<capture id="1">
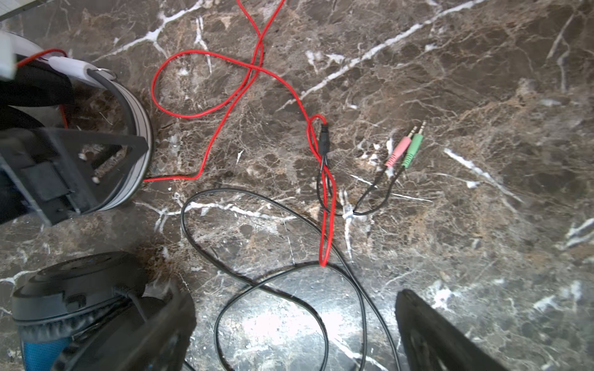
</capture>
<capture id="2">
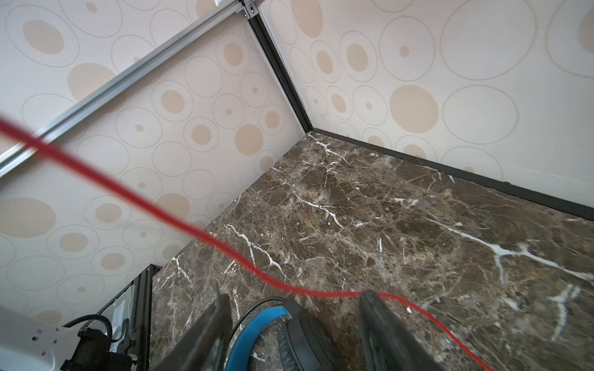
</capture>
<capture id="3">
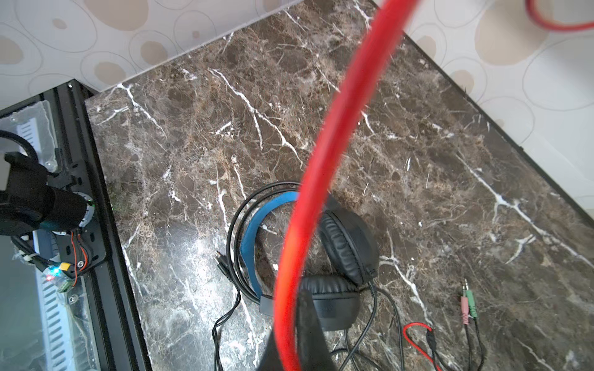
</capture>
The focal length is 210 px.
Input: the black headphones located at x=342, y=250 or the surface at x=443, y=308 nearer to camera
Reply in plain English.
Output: The black headphones located at x=342, y=250 sits closer.
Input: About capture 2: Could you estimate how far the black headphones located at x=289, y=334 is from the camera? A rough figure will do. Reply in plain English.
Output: 27 cm, roughly.
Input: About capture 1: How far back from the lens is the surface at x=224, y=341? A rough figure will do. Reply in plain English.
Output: 25 cm, roughly.
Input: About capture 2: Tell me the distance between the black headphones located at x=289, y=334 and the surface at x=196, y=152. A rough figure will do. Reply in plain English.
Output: Estimated: 58 cm.
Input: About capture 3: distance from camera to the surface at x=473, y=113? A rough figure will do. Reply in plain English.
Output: Depth: 42 cm.
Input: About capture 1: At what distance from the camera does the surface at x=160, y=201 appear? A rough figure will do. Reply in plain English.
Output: Around 27 cm.
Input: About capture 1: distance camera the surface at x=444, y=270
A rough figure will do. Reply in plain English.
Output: Its depth is about 21 cm.
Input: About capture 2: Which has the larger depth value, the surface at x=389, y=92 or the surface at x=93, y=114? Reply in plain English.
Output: The surface at x=93, y=114 lies farther out.
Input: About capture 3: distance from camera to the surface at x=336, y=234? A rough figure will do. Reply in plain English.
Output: That's 26 cm.
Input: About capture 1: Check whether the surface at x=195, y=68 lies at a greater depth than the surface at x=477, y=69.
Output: Yes
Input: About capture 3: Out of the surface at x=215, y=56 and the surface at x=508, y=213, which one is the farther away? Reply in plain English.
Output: The surface at x=215, y=56, by depth.
